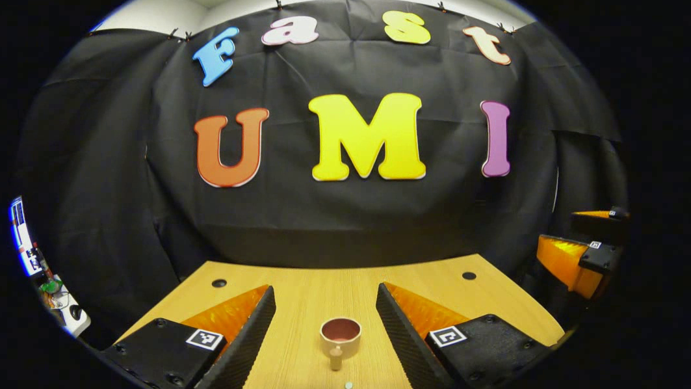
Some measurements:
i need the depth for the wooden desktop located at (303, 289)
Reply in plain English. The camera sees the wooden desktop located at (303, 289) at a depth of 51.8 cm.
Looking at this photo, what's the depth of the pink-beige cup located at (340, 333)? Reply in plain English. Along the camera's viewing axis, the pink-beige cup located at (340, 333) is 31.8 cm out.
For this photo, is pixel (324, 74) or pixel (228, 285) closer to the camera? Reply in plain English. Of pixel (324, 74) and pixel (228, 285), the lower depth value goes to pixel (228, 285).
Range to pixel (253, 92)? Reply in plain English. In this image, the depth of pixel (253, 92) is roughly 57.5 cm.
Which of these two is further from the camera: pixel (188, 241), pixel (364, 343)? Reply in plain English. In this photo, of pixel (188, 241) and pixel (364, 343), the more distant one is pixel (188, 241).
how far is it the wooden desktop located at (303, 289) to the pink-beige cup located at (340, 333)
Reply in plain English. Going straight from the wooden desktop located at (303, 289) to the pink-beige cup located at (340, 333) covers 22.8 cm.
